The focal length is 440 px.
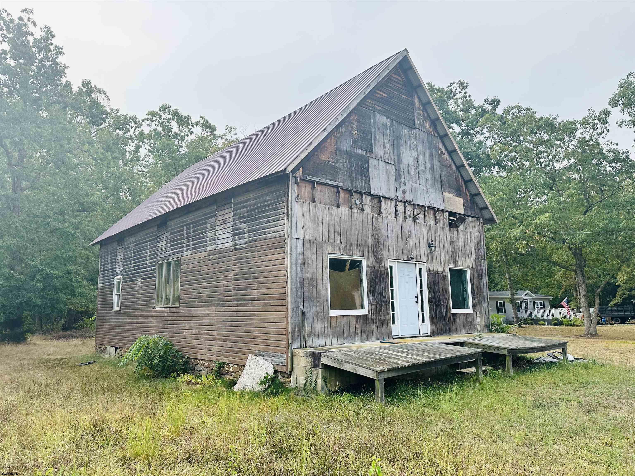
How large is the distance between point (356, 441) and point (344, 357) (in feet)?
9.35

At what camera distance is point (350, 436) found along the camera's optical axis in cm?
527

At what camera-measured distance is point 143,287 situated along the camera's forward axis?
14.6 m

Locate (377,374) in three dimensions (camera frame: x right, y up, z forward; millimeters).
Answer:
(993, -2240, 7238)

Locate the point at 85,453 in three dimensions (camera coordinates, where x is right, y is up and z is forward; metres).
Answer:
(-2.62, -2.44, 4.97)

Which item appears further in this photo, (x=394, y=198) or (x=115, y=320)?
(x=115, y=320)

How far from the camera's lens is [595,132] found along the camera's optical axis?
24.0m

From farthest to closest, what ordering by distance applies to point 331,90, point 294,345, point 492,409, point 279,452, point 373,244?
point 331,90
point 373,244
point 294,345
point 492,409
point 279,452

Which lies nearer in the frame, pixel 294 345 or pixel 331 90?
pixel 294 345

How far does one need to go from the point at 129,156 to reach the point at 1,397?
3438 centimetres

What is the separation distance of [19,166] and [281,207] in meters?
23.7

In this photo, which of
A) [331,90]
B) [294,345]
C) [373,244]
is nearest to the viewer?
[294,345]

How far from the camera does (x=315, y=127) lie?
10.8m

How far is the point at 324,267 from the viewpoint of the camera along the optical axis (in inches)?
386

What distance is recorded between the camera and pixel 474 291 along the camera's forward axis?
1361 cm

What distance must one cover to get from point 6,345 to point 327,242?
65.7 feet

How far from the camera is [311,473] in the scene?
4453 mm

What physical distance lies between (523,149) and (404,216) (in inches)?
712

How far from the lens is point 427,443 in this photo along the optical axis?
16.6 ft

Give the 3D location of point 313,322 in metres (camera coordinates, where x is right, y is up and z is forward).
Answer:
(-0.08, -1.79, 9.34)

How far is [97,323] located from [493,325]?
15529 mm

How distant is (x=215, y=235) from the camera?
11.4 metres

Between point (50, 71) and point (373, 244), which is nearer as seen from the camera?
point (373, 244)
